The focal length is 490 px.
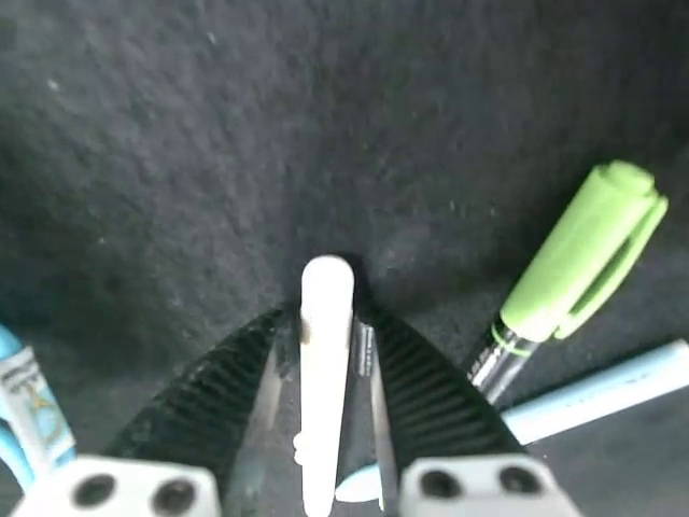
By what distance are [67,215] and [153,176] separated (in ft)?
0.08

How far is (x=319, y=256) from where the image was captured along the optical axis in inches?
4.41

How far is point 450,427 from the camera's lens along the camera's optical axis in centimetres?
8.9

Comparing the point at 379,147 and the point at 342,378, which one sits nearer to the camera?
the point at 379,147

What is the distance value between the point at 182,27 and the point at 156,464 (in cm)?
7.0

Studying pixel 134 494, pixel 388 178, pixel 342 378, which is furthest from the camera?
pixel 342 378

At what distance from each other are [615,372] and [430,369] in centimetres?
7.0

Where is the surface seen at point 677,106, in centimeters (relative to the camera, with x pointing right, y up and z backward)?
(6.0, 2.6, -8.6)

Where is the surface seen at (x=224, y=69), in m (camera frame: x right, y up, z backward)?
(-0.019, 0.031, -0.083)

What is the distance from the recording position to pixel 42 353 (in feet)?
0.46

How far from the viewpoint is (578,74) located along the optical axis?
3.25 inches

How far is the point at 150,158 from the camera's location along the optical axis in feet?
0.31

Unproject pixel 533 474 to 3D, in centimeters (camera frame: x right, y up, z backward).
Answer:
(3.1, -3.5, -7.7)

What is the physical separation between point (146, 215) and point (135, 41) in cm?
3.7

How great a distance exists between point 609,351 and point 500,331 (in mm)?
40

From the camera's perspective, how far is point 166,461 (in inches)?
3.16

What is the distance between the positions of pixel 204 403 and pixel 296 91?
6.0 cm

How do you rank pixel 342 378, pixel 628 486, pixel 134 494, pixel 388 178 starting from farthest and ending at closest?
pixel 628 486 → pixel 342 378 → pixel 388 178 → pixel 134 494

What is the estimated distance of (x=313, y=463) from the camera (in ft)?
0.53

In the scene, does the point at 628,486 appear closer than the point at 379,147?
No

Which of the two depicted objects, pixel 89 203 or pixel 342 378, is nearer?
pixel 89 203

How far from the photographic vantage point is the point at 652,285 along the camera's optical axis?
0.386 ft

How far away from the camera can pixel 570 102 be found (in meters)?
0.09
